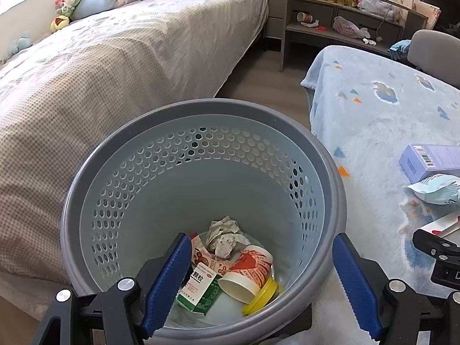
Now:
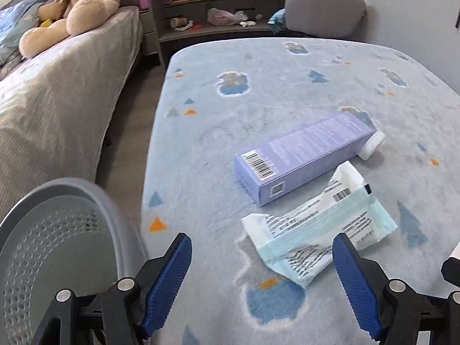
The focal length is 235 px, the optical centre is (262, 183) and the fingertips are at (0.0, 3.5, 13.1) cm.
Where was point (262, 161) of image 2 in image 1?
[426, 155]
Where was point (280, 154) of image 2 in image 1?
[435, 156]
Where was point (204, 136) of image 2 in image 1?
[372, 124]
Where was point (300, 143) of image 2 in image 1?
[445, 154]
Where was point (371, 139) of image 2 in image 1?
out of view
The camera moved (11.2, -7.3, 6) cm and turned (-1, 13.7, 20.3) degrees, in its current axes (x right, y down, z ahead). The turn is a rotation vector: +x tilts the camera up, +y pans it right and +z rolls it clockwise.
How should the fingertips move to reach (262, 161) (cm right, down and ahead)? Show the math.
Match in image 1: (426, 155)
Lens distortion: too large to triangulate
Depth ≈ 20.4 cm
Right of the camera = (x - centre x) * depth / focal length = (262 - 262) * 20.4 / 235 = 0.0 cm
Down from the camera = (y - centre y) * depth / focal length = (161 - 183) * 20.4 / 235 = -1.9 cm
Offset = (right, down, depth) - fingertips = (0.0, -1.9, 20.4) - (0.0, 3.5, 13.1) = (0.0, -5.4, 7.3) cm
Between the fingers? no
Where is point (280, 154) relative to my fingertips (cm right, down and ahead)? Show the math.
Match in image 1: (435, 156)
Lens distortion: too large to triangulate
Depth ≈ 20.9 cm
Right of the camera = (x - centre x) * depth / focal length = (280 - 262) * 20.9 / 235 = 1.6 cm
Down from the camera = (y - centre y) * depth / focal length = (154 - 183) * 20.9 / 235 = -2.6 cm
Offset = (right, down, depth) - fingertips = (1.6, -2.6, 20.9) - (0.0, 3.5, 13.1) = (1.6, -6.1, 7.8) cm
Between the fingers? no
